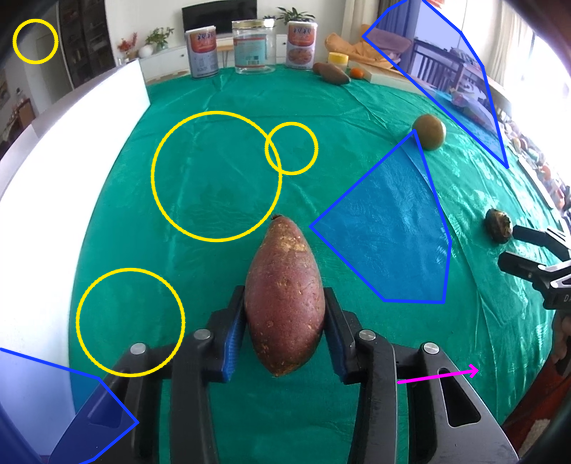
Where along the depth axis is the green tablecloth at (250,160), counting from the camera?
0.195 metres
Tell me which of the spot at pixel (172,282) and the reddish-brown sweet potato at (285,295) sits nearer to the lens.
the reddish-brown sweet potato at (285,295)
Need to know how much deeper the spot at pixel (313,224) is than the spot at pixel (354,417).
0.070 metres
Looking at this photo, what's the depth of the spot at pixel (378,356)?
0.064 metres
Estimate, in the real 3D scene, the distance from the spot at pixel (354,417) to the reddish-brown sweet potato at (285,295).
0.086 metres
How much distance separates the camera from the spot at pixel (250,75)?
0.352 metres
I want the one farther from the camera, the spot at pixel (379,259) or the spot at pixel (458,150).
the spot at pixel (458,150)
